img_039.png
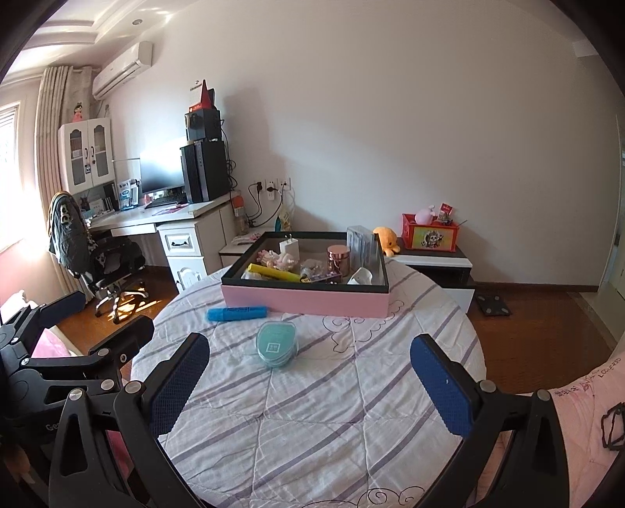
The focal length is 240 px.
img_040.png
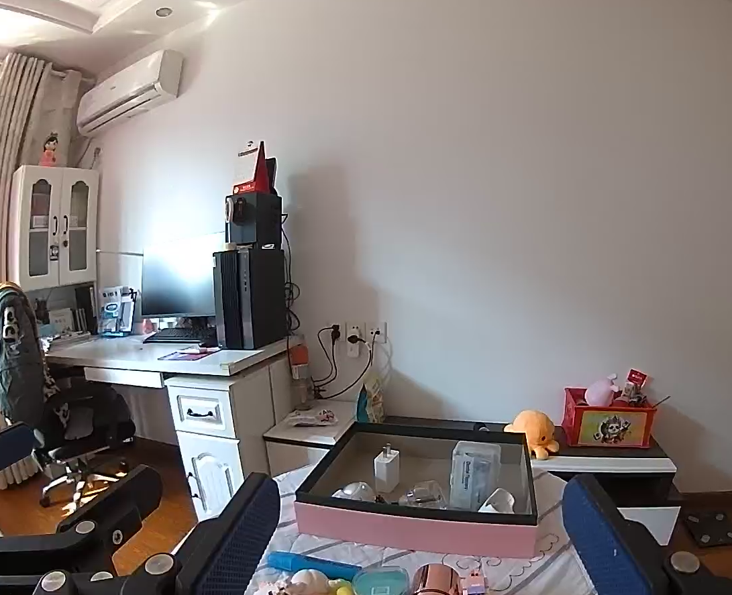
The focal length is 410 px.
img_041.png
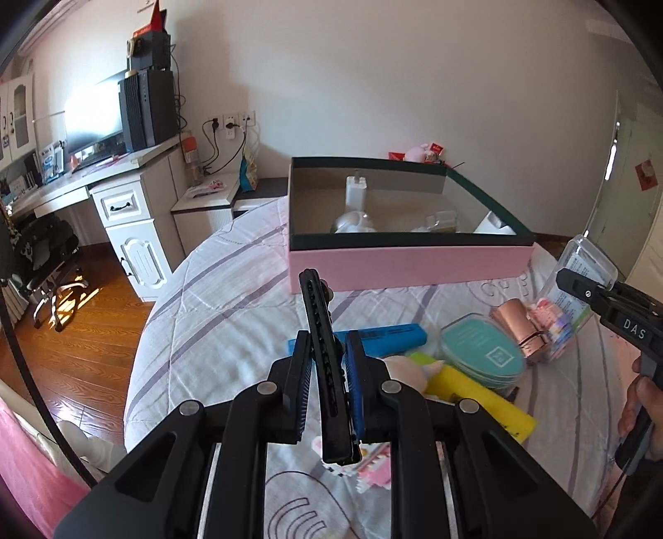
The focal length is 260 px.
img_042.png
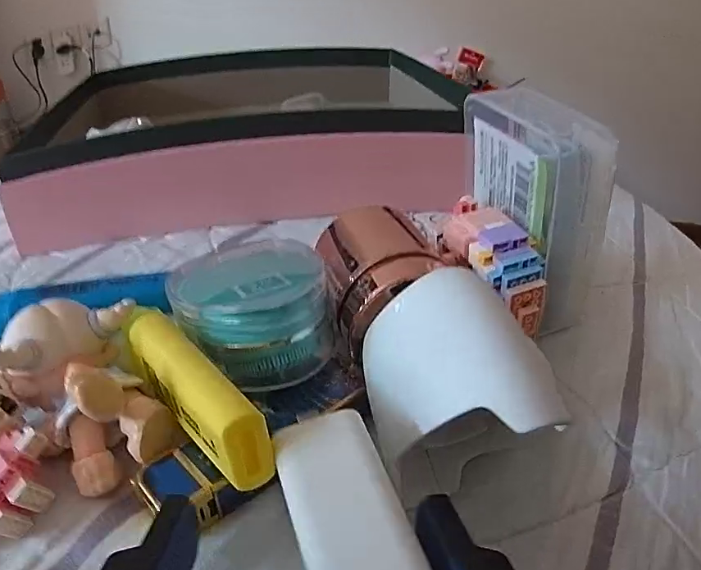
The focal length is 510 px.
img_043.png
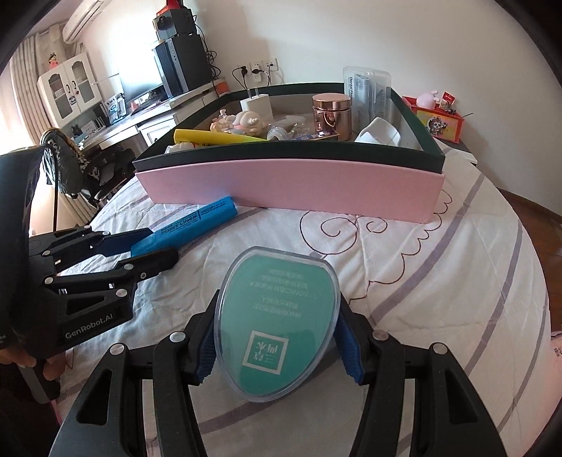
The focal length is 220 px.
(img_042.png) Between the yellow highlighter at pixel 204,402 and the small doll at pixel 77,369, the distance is 3 cm.
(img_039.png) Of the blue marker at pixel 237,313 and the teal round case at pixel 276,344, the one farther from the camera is the blue marker.
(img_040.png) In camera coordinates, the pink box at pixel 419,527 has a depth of 40 cm.
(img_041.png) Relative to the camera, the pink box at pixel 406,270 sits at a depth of 23 cm.
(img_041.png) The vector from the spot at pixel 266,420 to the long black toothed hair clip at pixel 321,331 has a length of 5 cm.
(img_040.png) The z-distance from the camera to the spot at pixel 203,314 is 174 cm.
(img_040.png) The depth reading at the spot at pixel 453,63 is 154 cm.
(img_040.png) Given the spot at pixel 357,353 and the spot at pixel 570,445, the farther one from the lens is the spot at pixel 357,353.
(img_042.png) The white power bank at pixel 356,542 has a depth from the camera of 9 cm.
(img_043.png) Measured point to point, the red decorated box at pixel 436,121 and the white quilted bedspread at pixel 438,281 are 116 cm apart.
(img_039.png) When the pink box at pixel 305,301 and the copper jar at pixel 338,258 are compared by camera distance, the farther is the copper jar.
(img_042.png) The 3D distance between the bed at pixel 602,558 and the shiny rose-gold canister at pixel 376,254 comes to 12 cm.
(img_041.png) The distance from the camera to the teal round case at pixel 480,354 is 14 cm.
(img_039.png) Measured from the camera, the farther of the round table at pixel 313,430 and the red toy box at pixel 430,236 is the red toy box.
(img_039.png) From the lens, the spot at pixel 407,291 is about 42 cm away.
